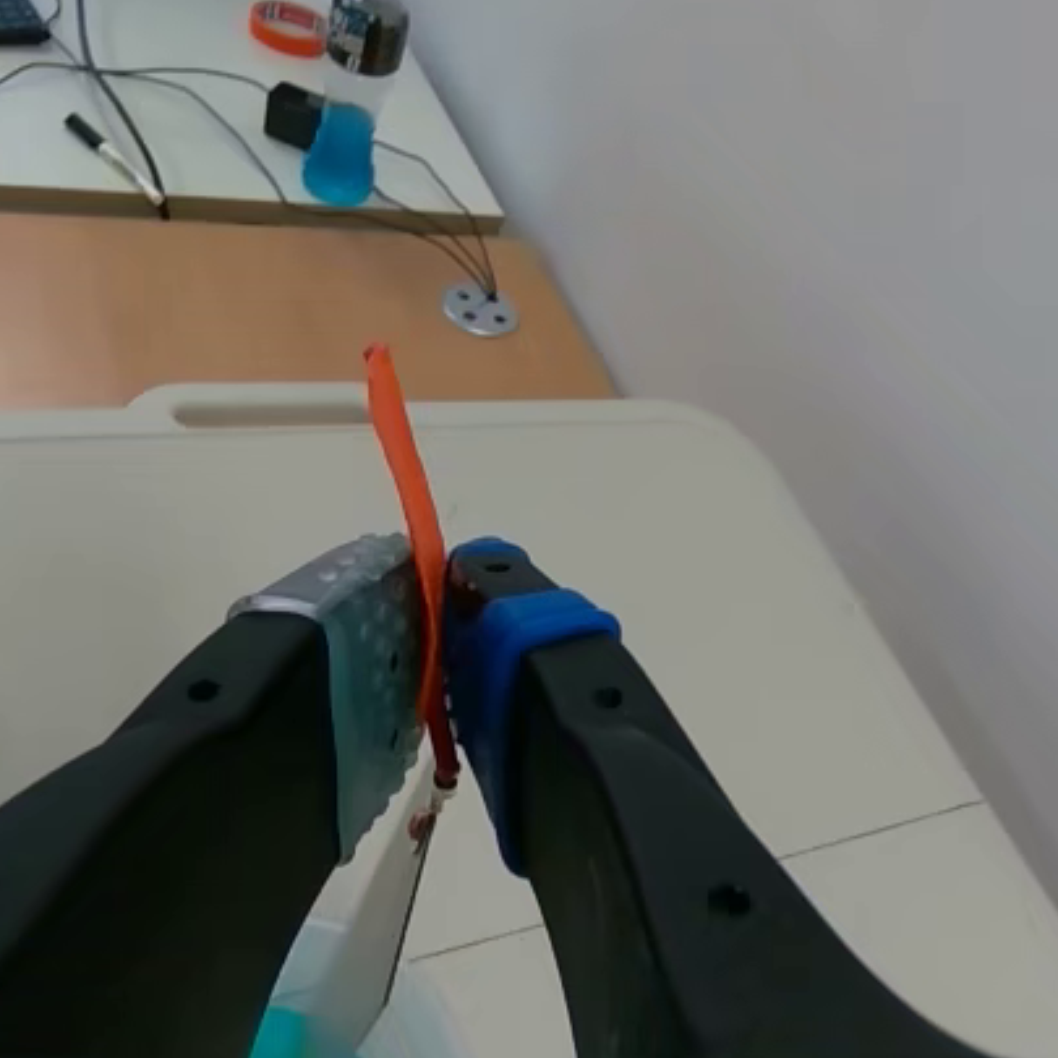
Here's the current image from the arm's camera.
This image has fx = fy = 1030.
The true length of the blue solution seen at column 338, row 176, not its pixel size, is 0.091 m.
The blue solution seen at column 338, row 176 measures 0.062 m across.
